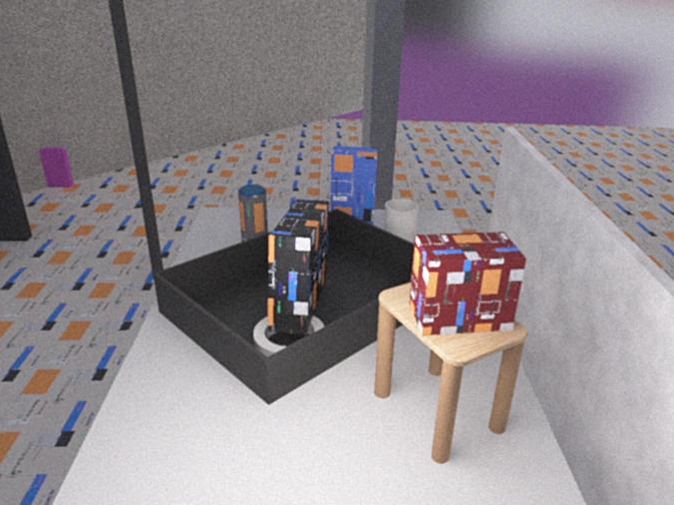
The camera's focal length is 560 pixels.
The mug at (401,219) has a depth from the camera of 115.4 cm.
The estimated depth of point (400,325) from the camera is 92.4 cm.
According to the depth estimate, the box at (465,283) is 60.9 cm from the camera.
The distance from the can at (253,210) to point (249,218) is 1.9 cm.
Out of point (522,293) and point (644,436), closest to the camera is point (644,436).
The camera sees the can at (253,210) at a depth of 108.6 cm.
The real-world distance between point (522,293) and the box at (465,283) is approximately 59.0 cm.
